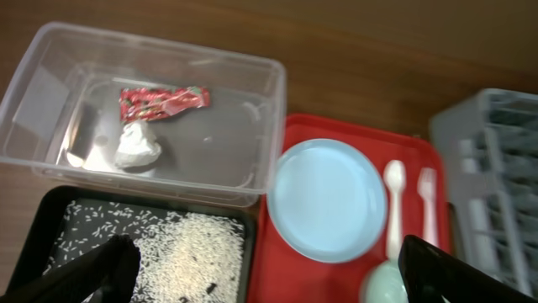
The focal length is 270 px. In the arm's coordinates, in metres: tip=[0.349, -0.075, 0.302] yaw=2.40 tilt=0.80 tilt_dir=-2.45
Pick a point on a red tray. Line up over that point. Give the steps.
Red tray: pixel (294, 279)
Where the gripper would land: (236, 246)
Gap right in the image ≈ 0.083 m
Gap up in the image ≈ -0.043 m
Image right, in the arm's axes = (cos(yaw), sin(yaw)) = (cos(2.40), sin(2.40)) = (-0.737, 0.675)
Image up, in the arm's axes = (-sin(yaw), cos(yaw)) = (-0.675, -0.737)
Move = gap right × image right + gap up × image up = 0.083 × (-0.737, 0.675) + (-0.043) × (-0.675, -0.737) = (-0.032, 0.088) m
New position = tip + move = (0.349, -0.075) + (-0.032, 0.088) = (0.317, 0.013) m
Distance to move = √((-0.032)² + 0.088²) = 0.094 m
Lined up to begin with (within 0.02 m)? 0.094 ≥ 0.02, so no
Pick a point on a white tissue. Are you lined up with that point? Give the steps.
White tissue: pixel (139, 150)
Where the gripper would land: (236, 246)
Gap right in the image ≈ -0.134 m
Gap up in the image ≈ 0.117 m
Image right, in the arm's axes = (cos(yaw), sin(yaw)) = (cos(2.40), sin(2.40)) = (-0.737, 0.675)
Image up, in the arm's axes = (-sin(yaw), cos(yaw)) = (-0.675, -0.737)
Move = gap right × image right + gap up × image up = -0.134 × (-0.737, 0.675) + 0.117 × (-0.675, -0.737) = (0.020, -0.177) m
New position = tip + move = (0.349, -0.075) + (0.020, -0.177) = (0.369, -0.252) m
Distance to move = √(0.020² + (-0.177)²) = 0.178 m
Lined up (within 0.02 m)? 0.178 ≥ 0.02, so no
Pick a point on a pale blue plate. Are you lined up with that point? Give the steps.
Pale blue plate: pixel (325, 198)
Where the gripper would land: (236, 246)
Gap right in the image ≈ 0.134 m
Gap up in the image ≈ 0.073 m
Image right, in the arm's axes = (cos(yaw), sin(yaw)) = (cos(2.40), sin(2.40)) = (-0.737, 0.675)
Image up, in the arm's axes = (-sin(yaw), cos(yaw)) = (-0.675, -0.737)
Move = gap right × image right + gap up × image up = 0.134 × (-0.737, 0.675) + 0.073 × (-0.675, -0.737) = (-0.148, 0.037) m
New position = tip + move = (0.349, -0.075) + (-0.148, 0.037) = (0.201, -0.038) m
Distance to move = √((-0.148)² + 0.037²) = 0.153 m
Lined up (within 0.02 m)? 0.153 ≥ 0.02, so no
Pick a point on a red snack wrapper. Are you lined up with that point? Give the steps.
Red snack wrapper: pixel (148, 104)
Where the gripper would land: (236, 246)
Gap right in the image ≈ -0.145 m
Gap up in the image ≈ 0.205 m
Image right, in the arm's axes = (cos(yaw), sin(yaw)) = (cos(2.40), sin(2.40)) = (-0.737, 0.675)
Image up, in the arm's axes = (-sin(yaw), cos(yaw)) = (-0.675, -0.737)
Move = gap right × image right + gap up × image up = -0.145 × (-0.737, 0.675) + 0.205 × (-0.675, -0.737) = (-0.032, -0.249) m
New position = tip + move = (0.349, -0.075) + (-0.032, -0.249) = (0.317, -0.324) m
Distance to move = √((-0.032)² + (-0.249)²) = 0.251 m
Lined up (within 0.02 m)? 0.251 ≥ 0.02, so no
